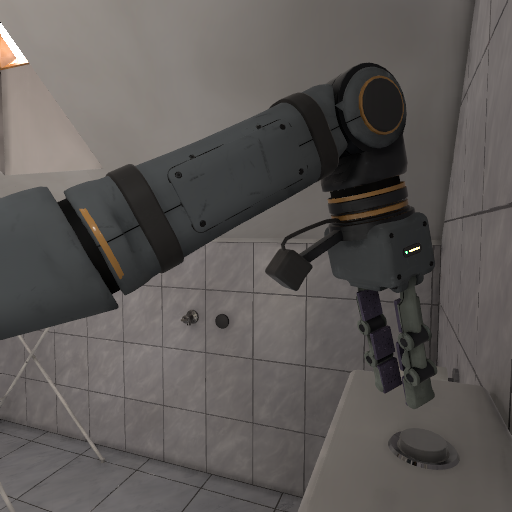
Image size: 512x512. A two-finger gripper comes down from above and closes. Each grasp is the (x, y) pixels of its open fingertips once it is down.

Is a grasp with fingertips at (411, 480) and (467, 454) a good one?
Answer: No

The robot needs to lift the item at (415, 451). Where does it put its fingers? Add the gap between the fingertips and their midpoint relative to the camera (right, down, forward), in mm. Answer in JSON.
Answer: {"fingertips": [[387, 439], [461, 455]], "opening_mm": 62, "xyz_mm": [152, 174, 348]}

